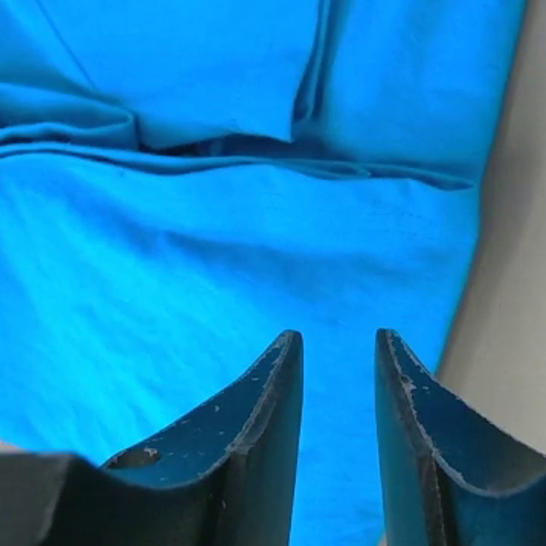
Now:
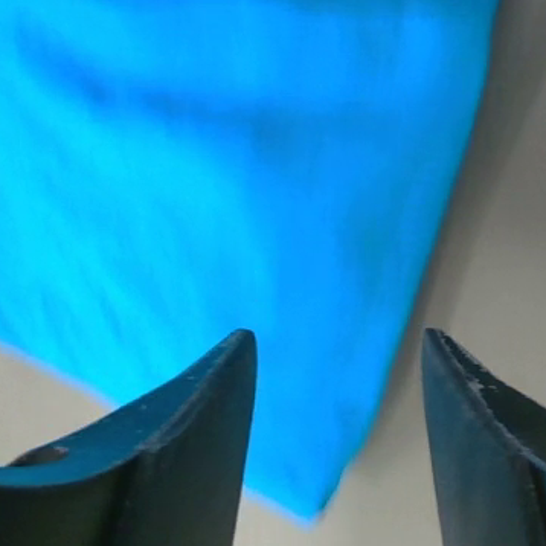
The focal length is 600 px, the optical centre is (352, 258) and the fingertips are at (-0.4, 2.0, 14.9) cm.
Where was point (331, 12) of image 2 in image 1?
[346, 185]
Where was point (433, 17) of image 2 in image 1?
[431, 188]
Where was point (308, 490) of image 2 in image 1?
out of view
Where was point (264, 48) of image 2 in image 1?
[290, 210]
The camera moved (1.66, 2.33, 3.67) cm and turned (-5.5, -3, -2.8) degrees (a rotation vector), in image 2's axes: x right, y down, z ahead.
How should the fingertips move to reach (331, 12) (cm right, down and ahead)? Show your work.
In image 1: (346, 185)
Lens distortion: small
Without the rotation = (346, 185) rotated by (5.5, 3, 2.8) degrees = (383, 126)
Parallax in y = 126 − 12 = 114 px
Pixels from centre = 126 − 258 = -132 px
Depth = (focal length × move down − pixels from centre × move ahead) / parallax = (600 × 2.33 − (-132) × 3.67) / 114 = (1398 − (-484.44)) / 114 = 1882.44 / 114 = 16.5 cm
Right of the camera = (x − centre x) × depth / focal length = (331 − 352) × 16.5 / 600 = -0.6 cm
Down from the camera = (y − centre y) × depth / focal length = (12 − 258) × 16.5 / 600 = -6.8 cm
From the fingertips = (right, down, depth) − fingertips = (-0.6, -6.8, 16.5) − (-0.4, 2.0, 14.9) = (-0.2, -8.8, 1.6) cm
Would closing now pinch that exact spot? no
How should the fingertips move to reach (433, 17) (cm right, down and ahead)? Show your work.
In image 1: (431, 188)
Lens distortion: small
Without the rotation = (431, 188) rotated by (5.5, 3, 2.8) degrees = (470, 133)
Parallax in y = 133 − 17 = 116 px
Pixels from centre = 133 − 258 = -125 px
Depth = (focal length × move down − pixels from centre × move ahead) / parallax = (600 × 2.33 − (-125) × 3.67) / 116 = (1398 − (-458.75)) / 116 = 1856.75 / 116 = 16.0 cm
Right of the camera = (x − centre x) × depth / focal length = (433 − 352) × 16.0 / 600 = 2.2 cm
Down from the camera = (y − centre y) × depth / focal length = (17 − 258) × 16.0 / 600 = -6.4 cm
From the fingertips = (right, down, depth) − fingertips = (2.2, -6.4, 16.0) − (-0.4, 2.0, 14.9) = (2.6, -8.4, 1.1) cm
Would closing now pinch that exact spot? no
